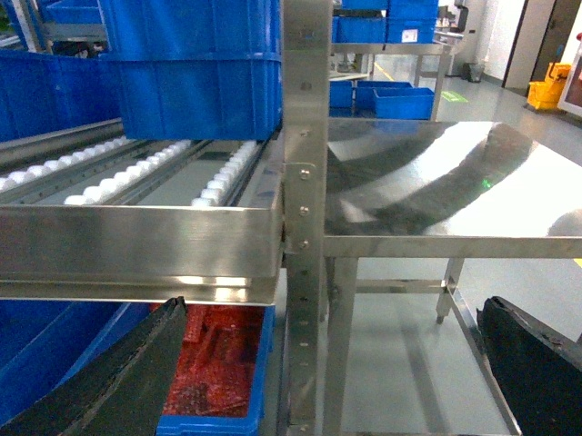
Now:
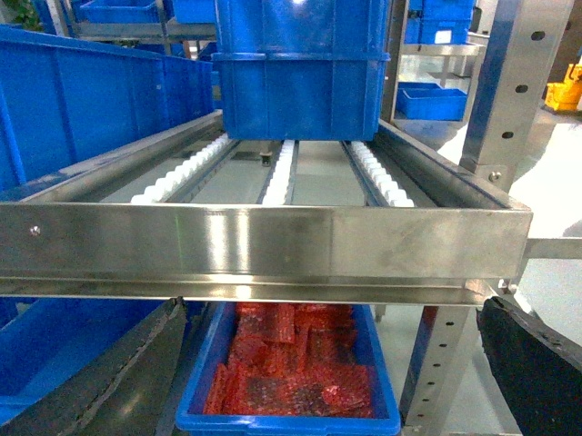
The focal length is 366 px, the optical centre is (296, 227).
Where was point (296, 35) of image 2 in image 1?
[180, 35]
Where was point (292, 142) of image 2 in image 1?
[187, 142]
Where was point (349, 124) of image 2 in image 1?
[240, 124]
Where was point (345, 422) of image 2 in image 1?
[201, 421]
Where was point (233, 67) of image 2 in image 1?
[121, 68]
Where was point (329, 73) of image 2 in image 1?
[215, 73]
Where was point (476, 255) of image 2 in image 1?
[223, 254]
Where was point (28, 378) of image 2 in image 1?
out of view
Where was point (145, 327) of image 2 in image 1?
on the gripper
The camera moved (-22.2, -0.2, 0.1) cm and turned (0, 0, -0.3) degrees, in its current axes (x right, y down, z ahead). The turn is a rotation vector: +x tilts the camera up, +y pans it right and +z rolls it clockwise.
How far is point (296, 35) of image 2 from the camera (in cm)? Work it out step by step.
Match in image 1: (180, 35)
Lens distortion: small
Without the rotation = (180, 35) rotated by (0, 0, 0.3) degrees = (181, 34)
Shift in x = 181 - 296 = -115 px
Pixels from centre = 181 - 296 = -115 px
Depth = (focal length * move right - pixels from centre * move ahead) / shift = (366 * (-22.2) - (-115) * 0.1) / (-115) = (-8125.2 - (-11.5)) / (-115) = -8113.7 / (-115) = 70.6 cm
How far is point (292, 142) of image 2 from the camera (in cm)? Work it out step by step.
Match in image 1: (187, 142)
Lens distortion: small
Without the rotation = (187, 142) rotated by (0, 0, 0.3) degrees = (187, 141)
Shift in x = 187 - 292 = -105 px
Pixels from centre = 187 - 296 = -109 px
Depth = (focal length * move right - pixels from centre * move ahead) / shift = (366 * (-22.2) - (-109) * 0.1) / (-105) = (-8125.2 - (-10.9)) / (-105) = -8114.3 / (-105) = 77.3 cm
